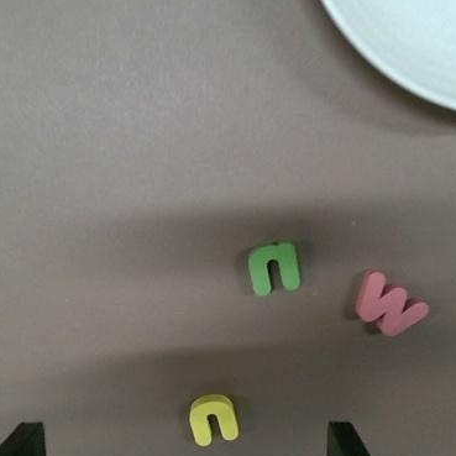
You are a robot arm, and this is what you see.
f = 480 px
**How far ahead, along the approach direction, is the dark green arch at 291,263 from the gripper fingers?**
That'd be 0.072 m.

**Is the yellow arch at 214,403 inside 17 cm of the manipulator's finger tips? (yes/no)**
Yes

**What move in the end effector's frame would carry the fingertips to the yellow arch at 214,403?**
Measured from the fingertips in the gripper's frame, the yellow arch at 214,403 lies 0.009 m to the right, 0.024 m down and 0.082 m forward.

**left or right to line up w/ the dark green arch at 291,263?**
The answer is right.

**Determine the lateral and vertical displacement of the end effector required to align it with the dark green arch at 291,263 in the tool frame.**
It's 0.046 m to the right and 0.050 m up in the gripper's frame.

